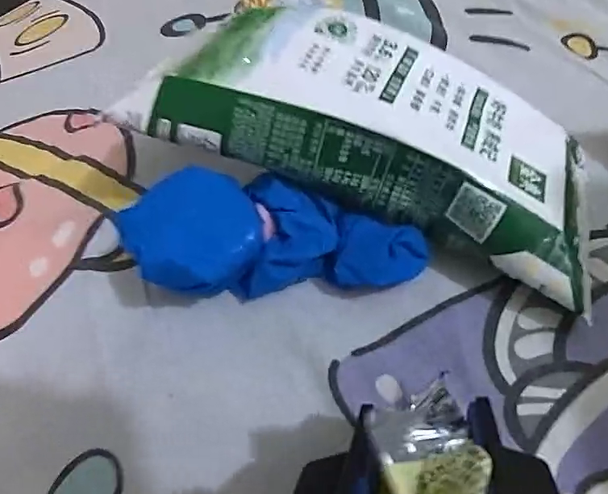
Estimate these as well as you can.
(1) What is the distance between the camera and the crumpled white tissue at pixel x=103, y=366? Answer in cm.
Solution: not in view
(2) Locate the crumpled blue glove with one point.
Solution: x=262, y=241
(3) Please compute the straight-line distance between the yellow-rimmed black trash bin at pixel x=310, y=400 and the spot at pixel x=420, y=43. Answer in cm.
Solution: can't see any yellow-rimmed black trash bin
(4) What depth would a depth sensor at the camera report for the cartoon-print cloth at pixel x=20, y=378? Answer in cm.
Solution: 14.8cm
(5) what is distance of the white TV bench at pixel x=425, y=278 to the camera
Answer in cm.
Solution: white TV bench not found
